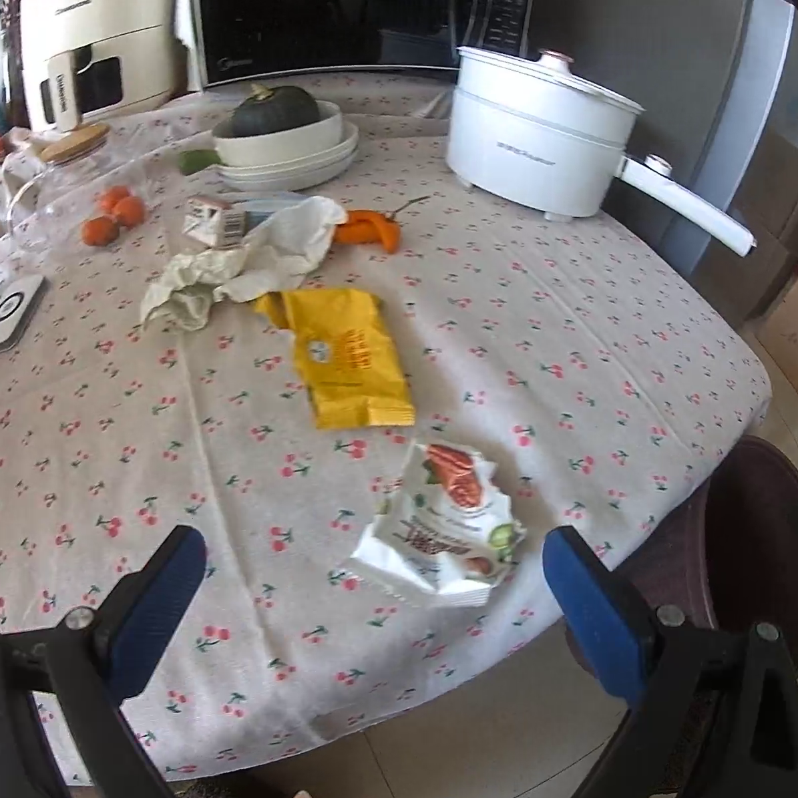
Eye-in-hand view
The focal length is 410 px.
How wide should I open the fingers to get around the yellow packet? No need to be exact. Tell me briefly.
The estimated width of the yellow packet is 66 mm.
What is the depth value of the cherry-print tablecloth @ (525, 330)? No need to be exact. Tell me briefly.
The scene depth at the cherry-print tablecloth is 283 mm.
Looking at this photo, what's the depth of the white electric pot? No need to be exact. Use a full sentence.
The estimated depth of the white electric pot from the camera is 335 mm.
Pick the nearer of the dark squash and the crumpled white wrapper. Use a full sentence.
Out of the dark squash and the crumpled white wrapper, closest to the camera is the crumpled white wrapper.
